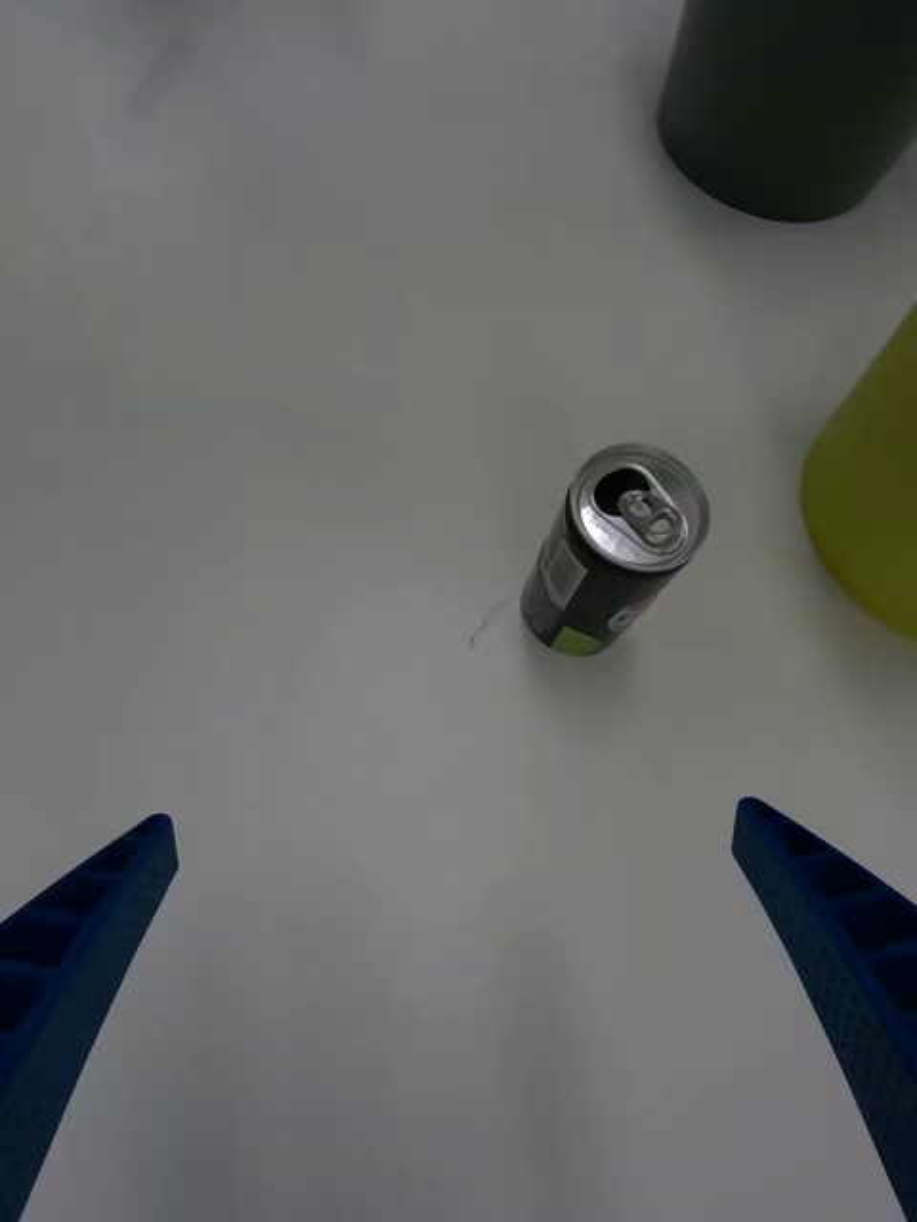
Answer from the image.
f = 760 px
I need the width of the can. Answer in m.
0.050 metres
please estimate depth for the can
Answer in m.
0.265 metres
